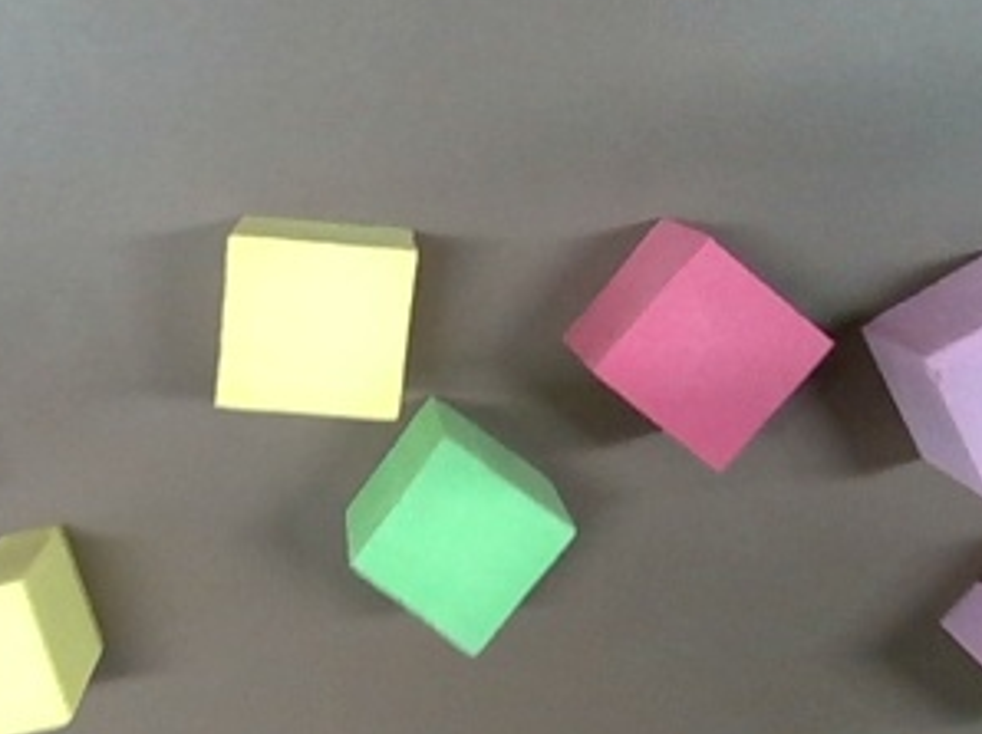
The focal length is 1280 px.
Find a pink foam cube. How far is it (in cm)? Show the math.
Position in the image: (690, 337)
Edge pixels: (614, 273), (775, 409)
Size in the image = sqrt((775 - 614)^2 + (409 - 273)^2) = 211 px
Actual size: about 7.9 cm
Depth = focal length * actual size / size in the image = 1280 * 7.9 / 211 = 47.9 cm
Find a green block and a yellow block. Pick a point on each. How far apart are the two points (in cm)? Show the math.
Green block: pixel (456, 521), depth: about 45.6 cm
Yellow block: pixel (314, 291), depth: about 43.3 cm
Difference in the image plane: about 9.4 cm
Depth difference = 45.6 - 43.3 = 2.3 cm
Distance = sqrt(difference in the image plane^2 + depth difference^2) = sqrt(9.4^2 + 2.3^2) = 9.7 cm
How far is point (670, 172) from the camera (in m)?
0.481
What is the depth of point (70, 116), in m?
0.476
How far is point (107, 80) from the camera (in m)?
0.473
